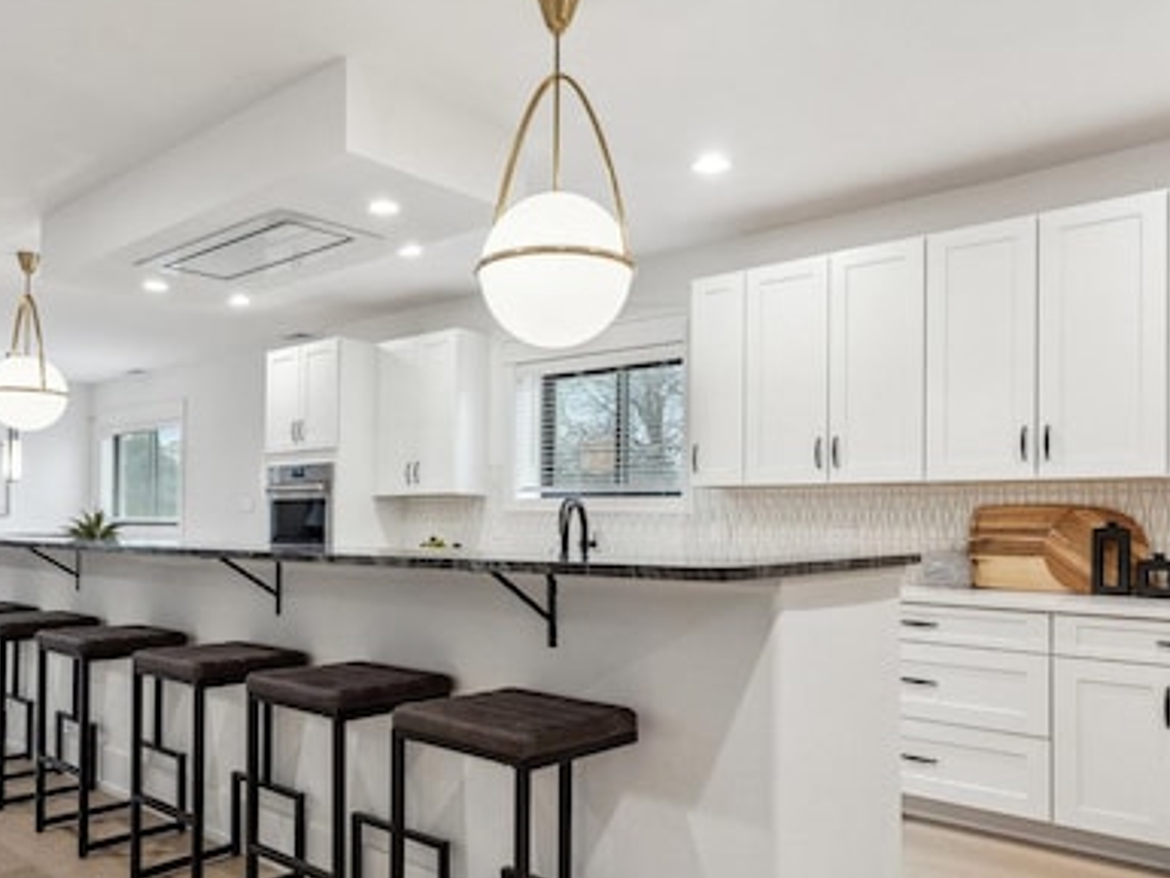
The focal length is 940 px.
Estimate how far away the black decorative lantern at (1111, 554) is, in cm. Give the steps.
Edge pixels: (1111, 521), (1111, 595)
Actual span ≈ 27.7 cm
Span in the image = 595 − 521 = 74 px
Distance = focal length × actual span ÷ span in the image = 940 × 27.7 ÷ 74 = 351.9 cm
